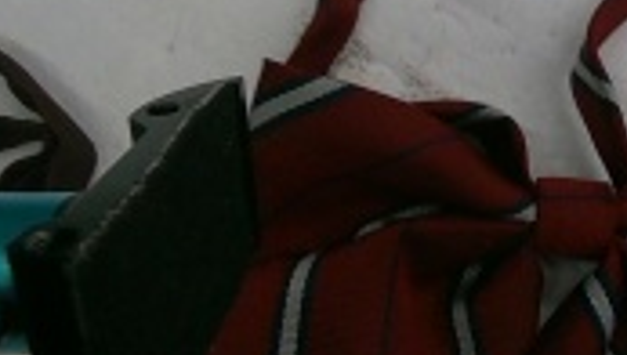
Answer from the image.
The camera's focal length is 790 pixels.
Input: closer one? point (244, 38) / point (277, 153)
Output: That would be point (277, 153).
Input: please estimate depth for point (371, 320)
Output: That's 15.4 centimeters.
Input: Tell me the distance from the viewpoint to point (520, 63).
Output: Approximately 17.3 centimeters.
